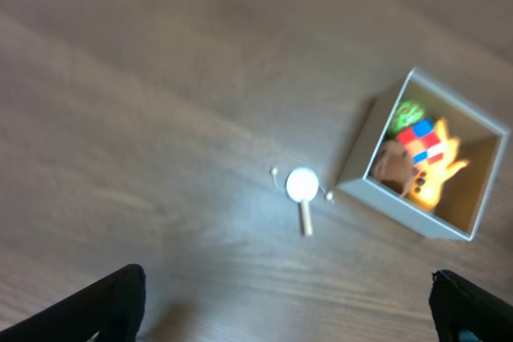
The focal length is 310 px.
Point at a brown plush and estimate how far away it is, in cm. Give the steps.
Location: (392, 171)
Edges: (378, 155), (412, 177)
Span in pixels = √((412 − 378)² + (177 − 155)²) = 40 px
Actual span ≈ 5.6 cm
Depth = focal length × actual span ÷ span in pixels = 310 × 5.6 ÷ 40 = 43.4 cm
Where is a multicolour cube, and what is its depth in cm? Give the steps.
Location: (418, 138)
Edges: (412, 126), (431, 163)
Span in pixels = √((431 − 412)² + (163 − 126)²) = 42 px
Actual span ≈ 6.5 cm
Depth = focal length × actual span ÷ span in pixels = 310 × 6.5 ÷ 42 = 48.0 cm
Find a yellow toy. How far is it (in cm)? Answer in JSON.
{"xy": [437, 171], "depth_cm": 47.7}
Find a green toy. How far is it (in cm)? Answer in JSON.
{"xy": [409, 112], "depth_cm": 48.5}
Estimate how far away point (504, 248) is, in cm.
56.3
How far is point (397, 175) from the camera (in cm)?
41.5
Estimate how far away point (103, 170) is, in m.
0.433
